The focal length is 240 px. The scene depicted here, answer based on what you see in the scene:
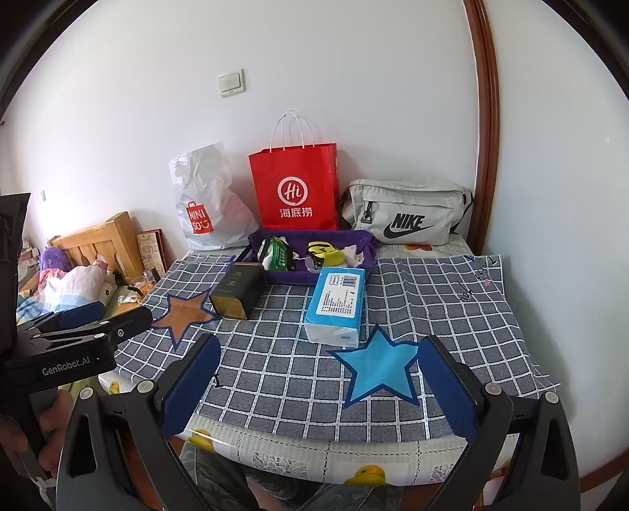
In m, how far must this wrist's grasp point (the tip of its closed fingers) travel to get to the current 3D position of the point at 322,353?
0.283

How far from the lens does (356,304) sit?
0.407 meters

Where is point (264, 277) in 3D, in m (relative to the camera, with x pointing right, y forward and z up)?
(-0.124, 0.537, -0.022)

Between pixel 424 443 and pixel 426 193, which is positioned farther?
pixel 426 193

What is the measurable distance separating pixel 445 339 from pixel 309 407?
0.868 feet

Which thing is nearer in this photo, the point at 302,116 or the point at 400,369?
the point at 400,369

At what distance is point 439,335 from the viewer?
392mm

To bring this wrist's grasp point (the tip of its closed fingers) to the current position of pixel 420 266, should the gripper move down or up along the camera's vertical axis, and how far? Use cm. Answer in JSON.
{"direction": "up", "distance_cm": 4.0}

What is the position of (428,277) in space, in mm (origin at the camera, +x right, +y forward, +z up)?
(260, 537, -24)

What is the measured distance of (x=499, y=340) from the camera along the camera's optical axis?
0.348 metres

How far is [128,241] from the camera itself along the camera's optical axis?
2.800 ft

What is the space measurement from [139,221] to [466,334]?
4.204 ft

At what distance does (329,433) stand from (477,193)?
0.813 meters

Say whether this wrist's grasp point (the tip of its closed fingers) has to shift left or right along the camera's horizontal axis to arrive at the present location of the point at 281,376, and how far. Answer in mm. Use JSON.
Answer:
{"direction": "left", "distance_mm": 63}

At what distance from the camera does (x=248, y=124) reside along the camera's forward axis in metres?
0.650

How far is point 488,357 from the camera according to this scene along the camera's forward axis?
1.074 feet

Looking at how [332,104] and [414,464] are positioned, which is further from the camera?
[332,104]

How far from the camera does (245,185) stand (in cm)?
77.0

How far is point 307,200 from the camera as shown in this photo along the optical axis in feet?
2.150

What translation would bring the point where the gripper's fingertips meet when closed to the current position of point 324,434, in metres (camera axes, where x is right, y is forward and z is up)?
(0.005, 0.142, -0.189)

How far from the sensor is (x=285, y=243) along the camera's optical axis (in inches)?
25.34

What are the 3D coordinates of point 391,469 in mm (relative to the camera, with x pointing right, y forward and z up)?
(93, 221, -260)

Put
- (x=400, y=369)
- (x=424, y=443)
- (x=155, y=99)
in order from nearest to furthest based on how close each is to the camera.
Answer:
(x=424, y=443) < (x=400, y=369) < (x=155, y=99)

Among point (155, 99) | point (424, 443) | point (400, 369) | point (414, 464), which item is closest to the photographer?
point (414, 464)

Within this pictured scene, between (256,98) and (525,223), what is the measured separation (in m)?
0.863

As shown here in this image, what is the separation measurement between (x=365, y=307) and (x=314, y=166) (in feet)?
1.255

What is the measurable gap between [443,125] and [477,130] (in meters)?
0.128
